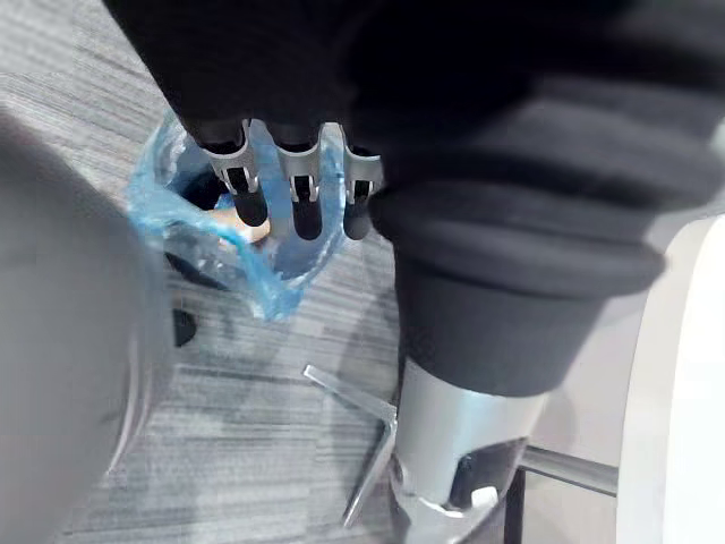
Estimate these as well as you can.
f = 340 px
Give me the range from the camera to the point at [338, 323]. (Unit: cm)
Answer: 69.7 cm
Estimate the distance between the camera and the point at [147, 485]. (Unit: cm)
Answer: 50.4 cm
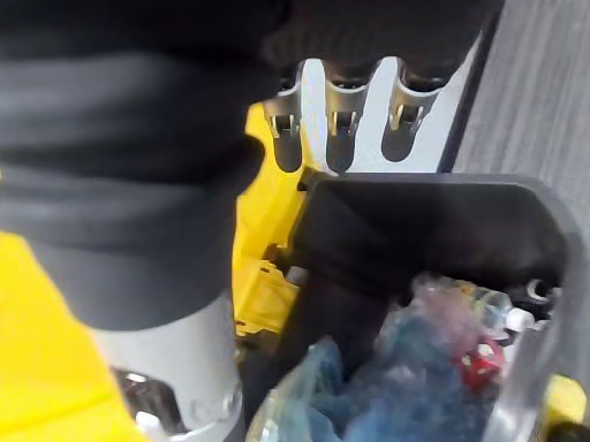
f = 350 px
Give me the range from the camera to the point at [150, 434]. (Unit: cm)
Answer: 7.6 cm
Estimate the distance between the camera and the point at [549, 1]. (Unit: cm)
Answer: 82.3 cm
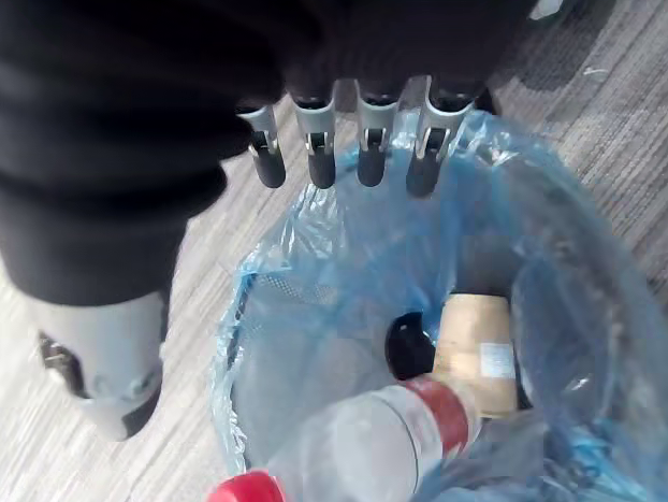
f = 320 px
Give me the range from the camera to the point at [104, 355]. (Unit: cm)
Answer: 12.0 cm
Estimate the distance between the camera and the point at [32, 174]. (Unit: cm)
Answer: 7.3 cm
